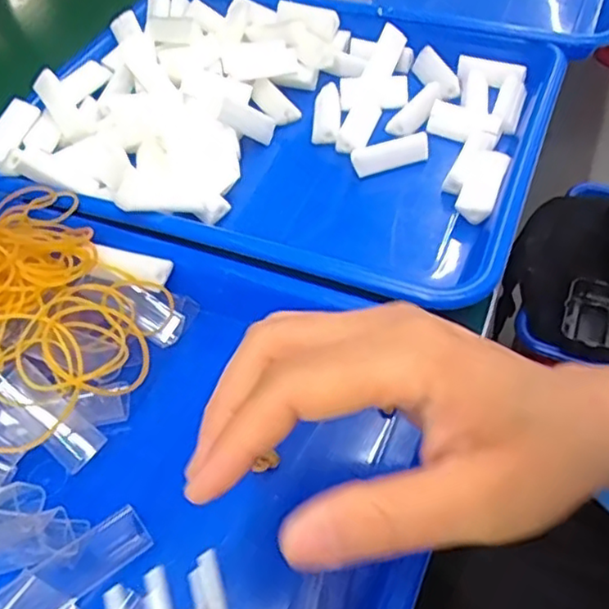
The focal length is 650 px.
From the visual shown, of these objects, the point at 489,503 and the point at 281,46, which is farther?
the point at 281,46

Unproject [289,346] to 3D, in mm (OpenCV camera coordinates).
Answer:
(-5, 13, 204)

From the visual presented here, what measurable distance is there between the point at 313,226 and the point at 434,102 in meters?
0.114

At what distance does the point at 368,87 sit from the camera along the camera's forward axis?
43.5 centimetres

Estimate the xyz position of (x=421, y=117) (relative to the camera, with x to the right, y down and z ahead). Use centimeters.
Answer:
(7.5, -12.0, 41.3)

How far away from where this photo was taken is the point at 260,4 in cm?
49.3

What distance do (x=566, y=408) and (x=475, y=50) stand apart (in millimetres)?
351

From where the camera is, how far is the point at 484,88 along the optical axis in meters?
0.433

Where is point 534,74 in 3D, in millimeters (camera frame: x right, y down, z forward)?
(157, -158, 435)

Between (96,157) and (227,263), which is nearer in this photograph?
(227,263)

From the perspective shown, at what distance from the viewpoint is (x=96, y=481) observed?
0.981 feet

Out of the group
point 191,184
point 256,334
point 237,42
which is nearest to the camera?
point 256,334

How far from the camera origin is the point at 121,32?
487 millimetres

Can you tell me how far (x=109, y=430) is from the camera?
0.308 metres

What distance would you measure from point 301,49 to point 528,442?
1.150ft

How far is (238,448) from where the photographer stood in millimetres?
189

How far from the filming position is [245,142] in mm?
421

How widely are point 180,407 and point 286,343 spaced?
0.441 ft

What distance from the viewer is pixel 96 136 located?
0.432 meters

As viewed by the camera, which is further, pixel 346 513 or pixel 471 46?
pixel 471 46

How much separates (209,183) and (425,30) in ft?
0.692

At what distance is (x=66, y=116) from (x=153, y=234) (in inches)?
5.55

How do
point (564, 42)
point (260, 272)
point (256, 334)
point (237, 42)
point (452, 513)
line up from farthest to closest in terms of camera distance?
1. point (237, 42)
2. point (564, 42)
3. point (260, 272)
4. point (256, 334)
5. point (452, 513)
